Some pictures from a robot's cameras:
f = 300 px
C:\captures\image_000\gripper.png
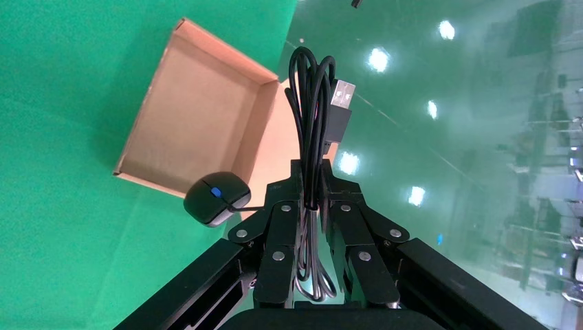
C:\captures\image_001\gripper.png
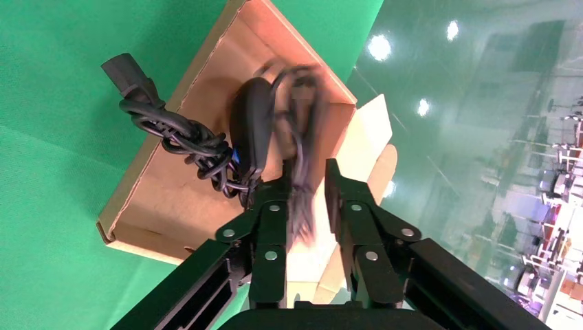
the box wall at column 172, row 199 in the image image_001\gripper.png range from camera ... 286 millimetres
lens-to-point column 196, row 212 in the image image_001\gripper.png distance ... 305 millimetres
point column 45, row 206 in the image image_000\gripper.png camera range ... 369 millimetres
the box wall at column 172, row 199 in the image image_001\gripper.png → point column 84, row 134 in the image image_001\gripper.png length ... 90 millimetres
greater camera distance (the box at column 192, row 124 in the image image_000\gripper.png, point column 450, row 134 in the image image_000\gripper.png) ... point column 450, row 134 in the image image_000\gripper.png
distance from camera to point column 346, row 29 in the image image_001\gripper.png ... 385 millimetres
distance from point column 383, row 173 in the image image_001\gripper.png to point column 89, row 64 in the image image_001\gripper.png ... 425 millimetres
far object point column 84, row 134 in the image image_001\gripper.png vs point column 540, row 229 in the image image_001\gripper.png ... point column 540, row 229 in the image image_001\gripper.png
